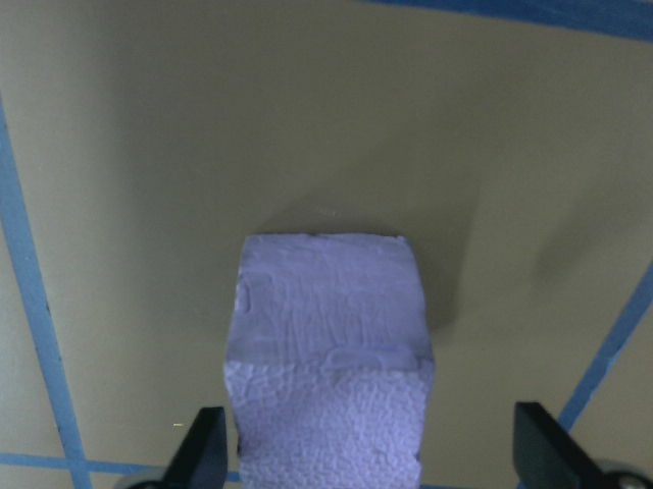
Query: I'd like to know the distance between the block seen at (327, 361) and pixel (269, 141).
Result: Best guess: 2.9 in.
Query: Which one is closer up, the block seen at (327, 361) or pixel (460, 94)?
Result: The block seen at (327, 361) is the nearer one.
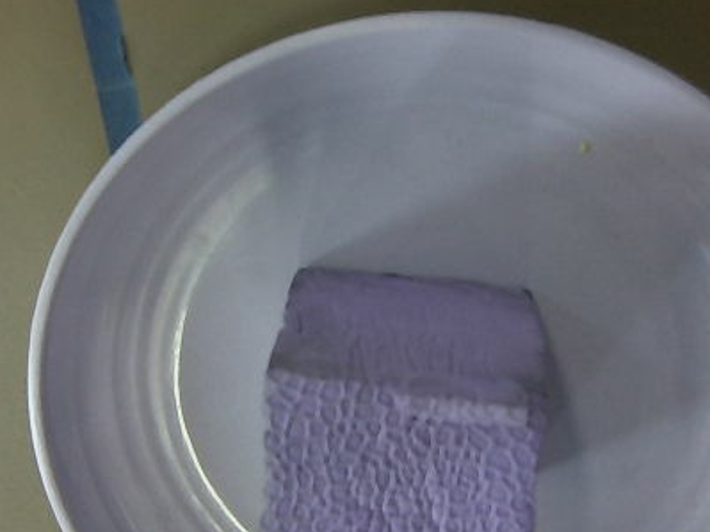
Query: I'd like to know the distance between the purple block seen at (410, 486) and the lavender plate seen at (675, 193).
Result: Best guess: 3.8 in.
Query: Which one is closer up, the lavender plate seen at (675, 193) or the purple block seen at (410, 486)?
Result: The purple block is the nearer one.
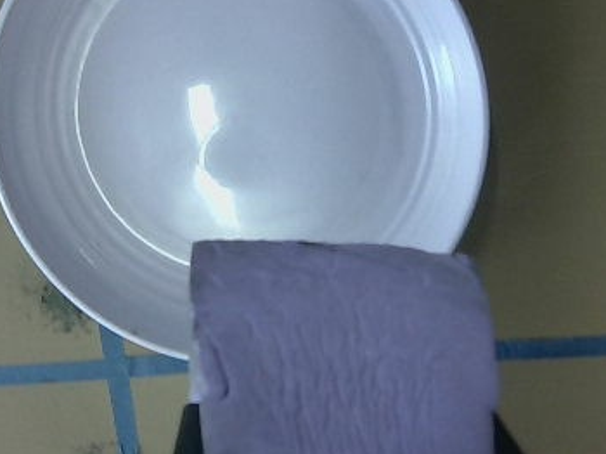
Query: I'd like to know the distance between pixel (267, 272) and the block seen at (341, 385).
Result: Best guess: 1.1 in.
Query: Which one is closer up, the glossy plate seen at (45, 160) or the block seen at (341, 385)?
Result: The block is the nearer one.
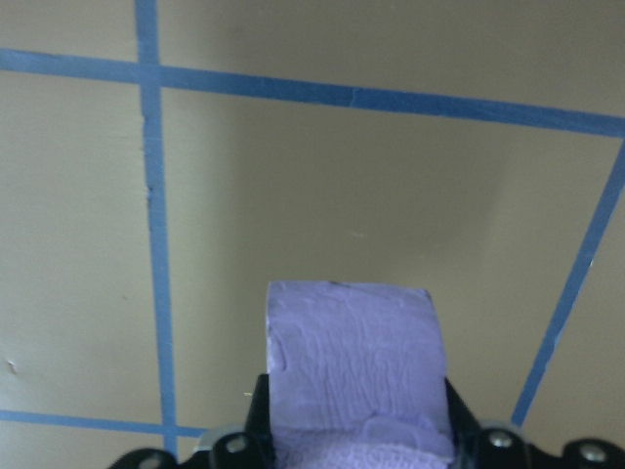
Query: I'd like to know the distance between pixel (50, 326) and the purple block seen at (354, 369).
Result: Best guess: 8.9 in.
Query: Which one is closer up, pixel (20, 328) or the purple block seen at (354, 369)?
Result: The purple block seen at (354, 369) is the nearer one.
